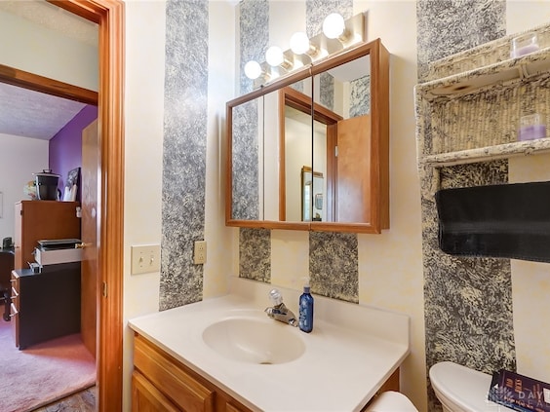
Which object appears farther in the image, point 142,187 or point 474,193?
point 142,187

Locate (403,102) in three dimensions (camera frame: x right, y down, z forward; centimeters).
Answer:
(47, -38, 99)

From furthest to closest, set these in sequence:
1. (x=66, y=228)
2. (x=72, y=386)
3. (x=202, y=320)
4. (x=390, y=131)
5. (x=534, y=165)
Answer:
(x=66, y=228), (x=72, y=386), (x=202, y=320), (x=390, y=131), (x=534, y=165)

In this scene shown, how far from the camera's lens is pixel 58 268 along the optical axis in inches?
105

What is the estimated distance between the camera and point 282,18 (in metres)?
1.40

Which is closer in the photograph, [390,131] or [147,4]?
[390,131]

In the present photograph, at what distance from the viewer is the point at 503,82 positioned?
77 cm

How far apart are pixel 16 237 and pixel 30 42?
200 centimetres

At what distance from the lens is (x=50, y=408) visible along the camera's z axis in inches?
70.0

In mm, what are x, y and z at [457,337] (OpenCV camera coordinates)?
(580, 417, 860)

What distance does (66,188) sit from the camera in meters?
3.24

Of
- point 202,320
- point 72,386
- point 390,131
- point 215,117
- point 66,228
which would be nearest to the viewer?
point 390,131

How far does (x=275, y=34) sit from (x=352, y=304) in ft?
4.47

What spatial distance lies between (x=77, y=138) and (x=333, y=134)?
3403 mm

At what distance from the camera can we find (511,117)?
77 centimetres

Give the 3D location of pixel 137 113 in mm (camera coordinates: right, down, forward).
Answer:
(-621, -418, 1257)

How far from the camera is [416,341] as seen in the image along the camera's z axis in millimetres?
946

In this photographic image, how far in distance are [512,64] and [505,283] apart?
0.60m

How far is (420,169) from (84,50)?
2546 millimetres

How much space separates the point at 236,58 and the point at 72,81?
1.36 meters

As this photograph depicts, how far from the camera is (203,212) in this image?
4.88 feet

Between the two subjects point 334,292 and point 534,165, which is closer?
point 534,165

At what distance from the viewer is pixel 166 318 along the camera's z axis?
1228 millimetres
